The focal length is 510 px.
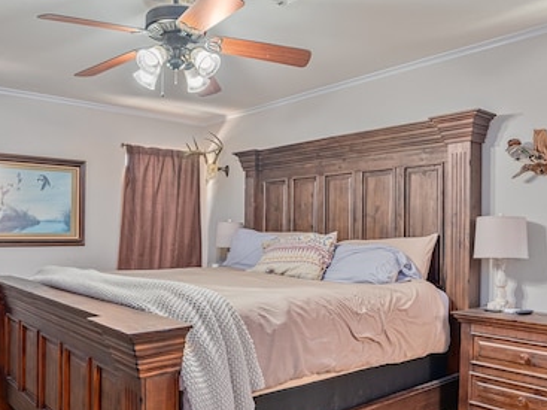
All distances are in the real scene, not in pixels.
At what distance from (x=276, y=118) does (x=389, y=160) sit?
1.46 meters

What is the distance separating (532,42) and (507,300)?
157cm

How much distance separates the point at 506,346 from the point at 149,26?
2.45m

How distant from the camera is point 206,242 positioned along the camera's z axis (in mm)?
5613

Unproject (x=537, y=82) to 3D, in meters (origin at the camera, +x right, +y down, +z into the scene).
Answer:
(1.57, -0.72, 3.28)

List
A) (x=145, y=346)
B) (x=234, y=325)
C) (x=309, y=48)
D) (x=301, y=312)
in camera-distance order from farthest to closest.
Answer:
(x=309, y=48) → (x=301, y=312) → (x=234, y=325) → (x=145, y=346)

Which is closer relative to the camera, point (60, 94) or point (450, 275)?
point (450, 275)

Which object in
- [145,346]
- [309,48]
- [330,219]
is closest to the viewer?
[145,346]

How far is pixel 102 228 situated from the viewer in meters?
4.83

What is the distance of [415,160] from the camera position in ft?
12.2

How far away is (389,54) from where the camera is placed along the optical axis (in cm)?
370

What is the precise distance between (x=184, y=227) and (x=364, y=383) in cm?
312

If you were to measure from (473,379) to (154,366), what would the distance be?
2.01m

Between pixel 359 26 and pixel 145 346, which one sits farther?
pixel 359 26

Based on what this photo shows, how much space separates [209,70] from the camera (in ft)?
8.56

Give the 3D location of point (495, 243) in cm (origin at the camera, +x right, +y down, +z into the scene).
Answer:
(125, 23, 300)

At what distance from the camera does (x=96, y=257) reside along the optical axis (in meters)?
4.79

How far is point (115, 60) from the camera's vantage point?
2.74 metres

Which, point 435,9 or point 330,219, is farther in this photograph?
point 330,219

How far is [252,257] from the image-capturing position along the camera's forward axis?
4291mm

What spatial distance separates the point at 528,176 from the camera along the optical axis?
129 inches

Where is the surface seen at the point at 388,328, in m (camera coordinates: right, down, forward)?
(0.61, 0.67, 2.76)

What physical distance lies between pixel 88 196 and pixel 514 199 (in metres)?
3.57
